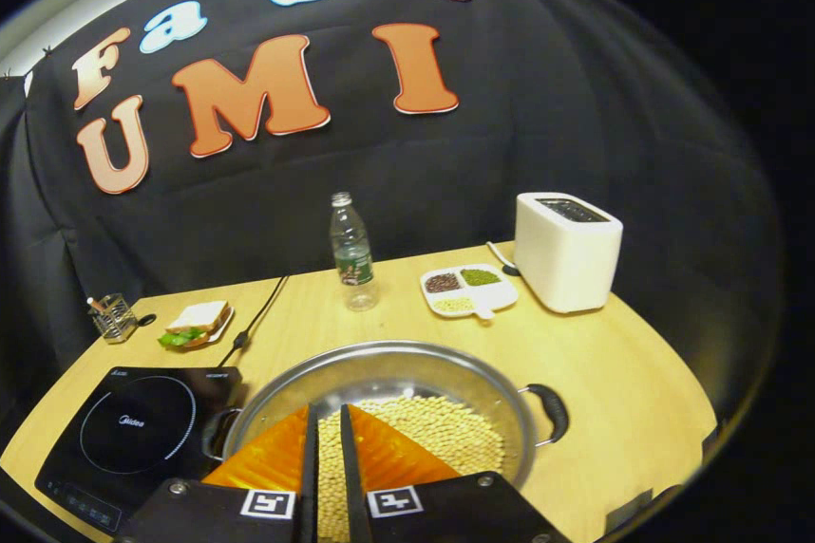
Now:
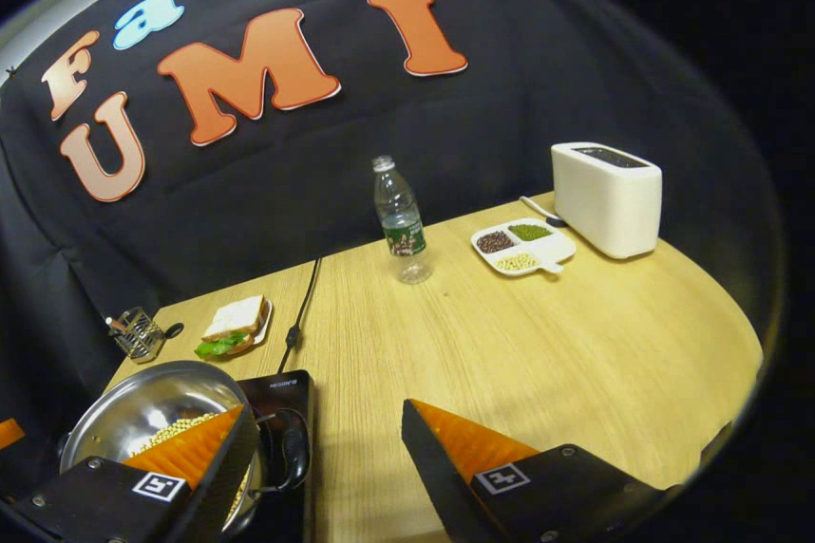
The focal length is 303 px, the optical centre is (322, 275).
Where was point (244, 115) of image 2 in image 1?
[240, 135]
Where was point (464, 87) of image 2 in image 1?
[451, 128]
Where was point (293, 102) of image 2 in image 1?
[285, 129]
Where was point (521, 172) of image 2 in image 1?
[494, 217]
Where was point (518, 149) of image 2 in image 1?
[495, 194]
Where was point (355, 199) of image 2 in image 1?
[329, 225]
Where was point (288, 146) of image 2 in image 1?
[274, 169]
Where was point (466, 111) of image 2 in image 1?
[450, 152]
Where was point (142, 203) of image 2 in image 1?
[141, 200]
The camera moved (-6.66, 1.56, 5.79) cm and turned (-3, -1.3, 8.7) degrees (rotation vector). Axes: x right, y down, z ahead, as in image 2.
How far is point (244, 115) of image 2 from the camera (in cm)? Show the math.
Same point in image 1: (240, 135)
Lens distortion: too large to triangulate
Depth by eye ≈ 55.0 cm
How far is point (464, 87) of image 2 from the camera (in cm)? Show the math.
Same point in image 1: (451, 128)
Lens distortion: too large to triangulate
Depth by eye ≈ 49.6 cm
